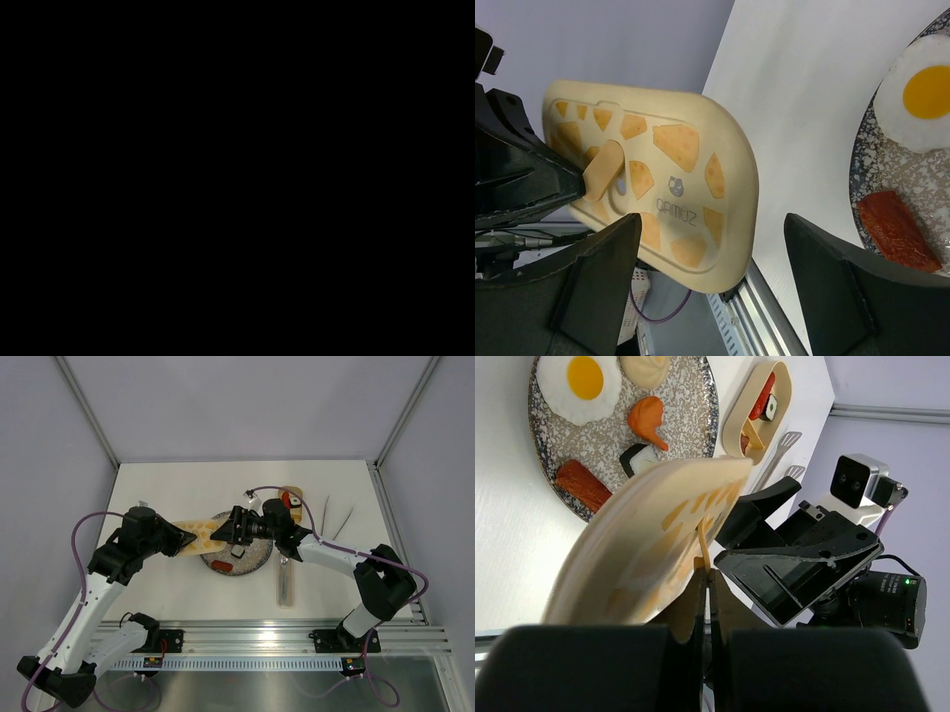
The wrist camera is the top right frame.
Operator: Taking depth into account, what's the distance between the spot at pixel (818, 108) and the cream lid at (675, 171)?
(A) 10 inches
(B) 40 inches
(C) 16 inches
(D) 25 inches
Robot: (A) 10 inches
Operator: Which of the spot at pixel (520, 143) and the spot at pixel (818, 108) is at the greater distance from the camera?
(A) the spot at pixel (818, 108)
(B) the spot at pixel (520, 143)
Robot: (A) the spot at pixel (818, 108)
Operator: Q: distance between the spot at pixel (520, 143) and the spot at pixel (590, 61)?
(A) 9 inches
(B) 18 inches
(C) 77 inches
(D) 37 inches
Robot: (B) 18 inches
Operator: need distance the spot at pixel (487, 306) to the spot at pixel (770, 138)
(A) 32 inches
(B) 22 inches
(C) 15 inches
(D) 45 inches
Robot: (C) 15 inches
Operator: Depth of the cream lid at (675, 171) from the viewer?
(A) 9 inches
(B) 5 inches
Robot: (B) 5 inches
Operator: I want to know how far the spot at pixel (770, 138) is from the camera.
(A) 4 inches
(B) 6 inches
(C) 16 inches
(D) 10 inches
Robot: (C) 16 inches
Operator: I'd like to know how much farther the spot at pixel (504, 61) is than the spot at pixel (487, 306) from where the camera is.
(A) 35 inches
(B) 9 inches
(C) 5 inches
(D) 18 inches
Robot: (D) 18 inches
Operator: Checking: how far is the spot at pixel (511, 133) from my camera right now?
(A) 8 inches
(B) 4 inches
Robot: (A) 8 inches
